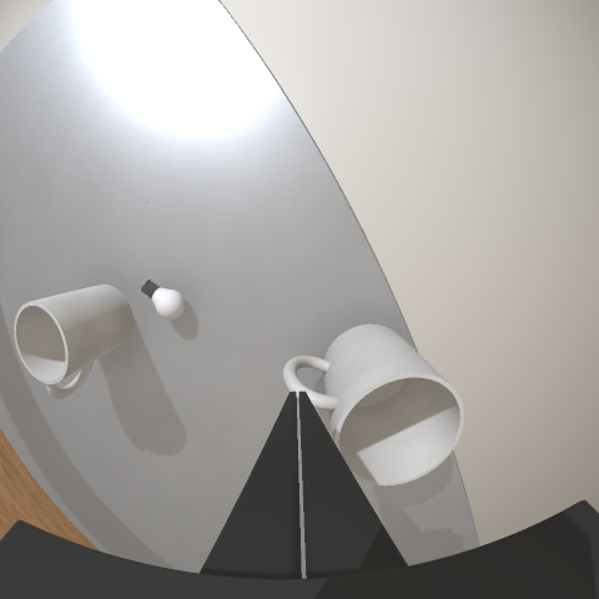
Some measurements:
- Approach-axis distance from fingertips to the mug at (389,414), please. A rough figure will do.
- ~11 cm
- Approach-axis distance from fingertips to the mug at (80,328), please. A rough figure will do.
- ~7 cm
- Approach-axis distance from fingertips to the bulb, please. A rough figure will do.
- ~12 cm
